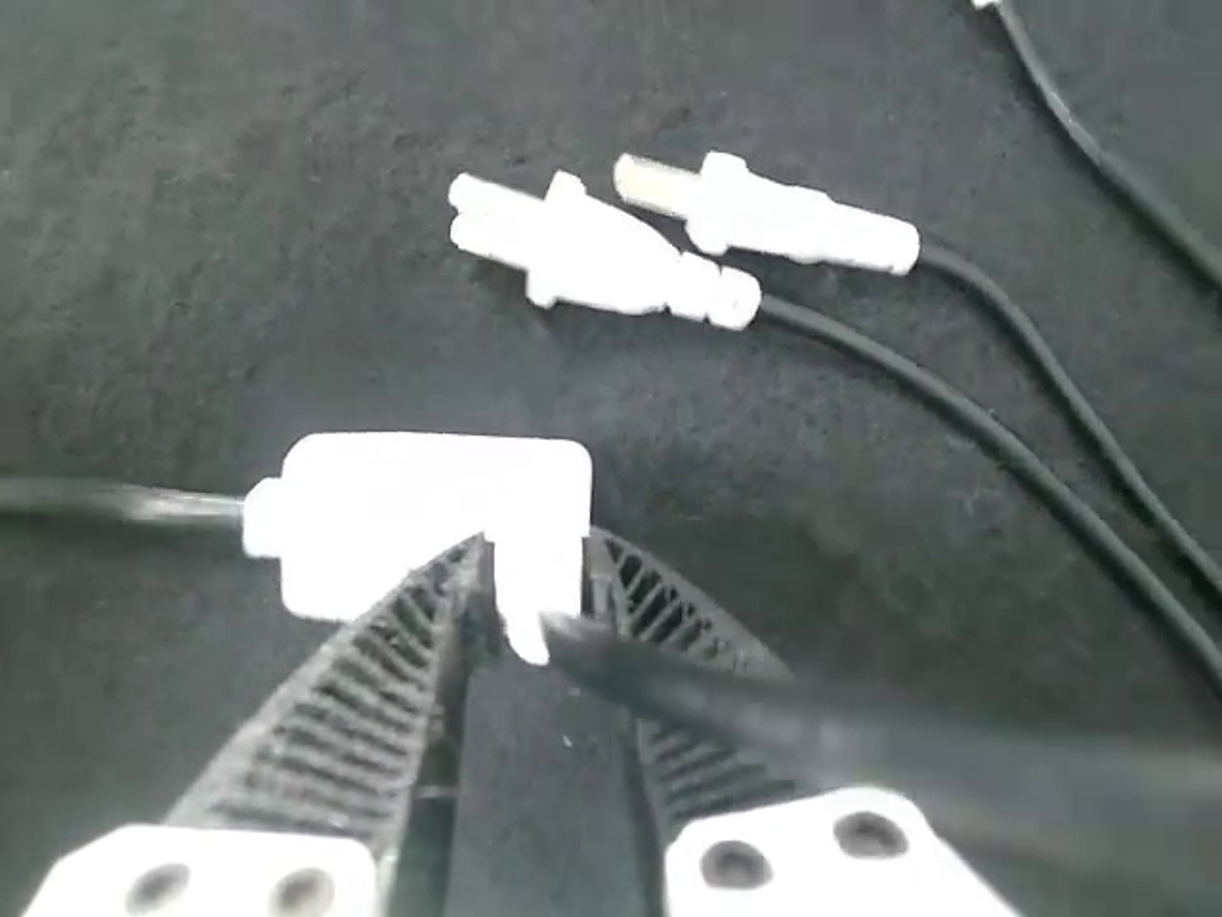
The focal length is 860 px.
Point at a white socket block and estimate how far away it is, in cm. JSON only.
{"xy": [422, 505], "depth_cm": 13.4}
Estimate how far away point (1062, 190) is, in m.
0.155
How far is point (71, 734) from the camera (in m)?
0.156
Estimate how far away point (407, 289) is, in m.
0.158
